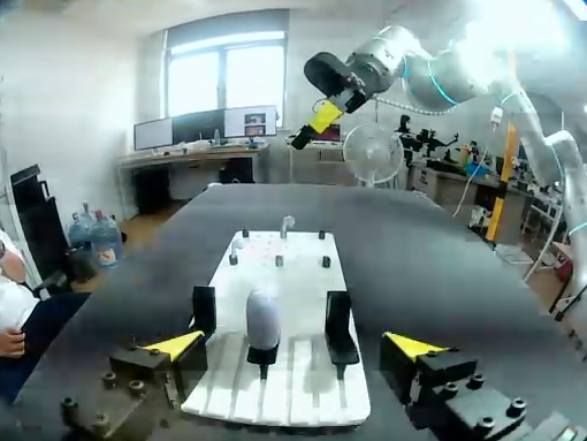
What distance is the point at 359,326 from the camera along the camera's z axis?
21.2cm

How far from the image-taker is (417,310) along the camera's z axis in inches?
8.99

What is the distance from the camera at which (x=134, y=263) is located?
0.31m

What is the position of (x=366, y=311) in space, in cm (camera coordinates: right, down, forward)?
(7.7, 9.3, 23.1)

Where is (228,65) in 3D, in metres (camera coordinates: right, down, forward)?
(-0.778, -1.933, 2.460)

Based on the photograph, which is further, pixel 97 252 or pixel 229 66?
pixel 229 66

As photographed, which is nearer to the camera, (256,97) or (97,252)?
(97,252)

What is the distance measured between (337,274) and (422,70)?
0.39 m

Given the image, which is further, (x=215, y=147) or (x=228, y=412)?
(x=215, y=147)

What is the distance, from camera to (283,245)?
1.166ft

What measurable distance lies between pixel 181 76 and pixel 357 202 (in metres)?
3.11

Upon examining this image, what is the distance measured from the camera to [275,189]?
2.223 feet

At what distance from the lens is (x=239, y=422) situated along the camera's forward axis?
0.12 meters

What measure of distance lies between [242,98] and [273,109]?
57.2 centimetres

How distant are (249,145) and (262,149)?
15.5 centimetres

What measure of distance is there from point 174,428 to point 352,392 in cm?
13.6

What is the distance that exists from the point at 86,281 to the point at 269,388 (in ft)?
6.75

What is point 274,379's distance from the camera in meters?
0.15

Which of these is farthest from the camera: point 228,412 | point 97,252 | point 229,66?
point 229,66

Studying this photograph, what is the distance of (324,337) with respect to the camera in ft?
0.63

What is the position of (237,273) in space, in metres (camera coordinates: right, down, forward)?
(-0.068, 0.064, 0.285)

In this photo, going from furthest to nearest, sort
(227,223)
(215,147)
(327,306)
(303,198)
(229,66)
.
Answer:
(229,66)
(215,147)
(303,198)
(227,223)
(327,306)

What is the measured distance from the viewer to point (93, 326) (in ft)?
0.60
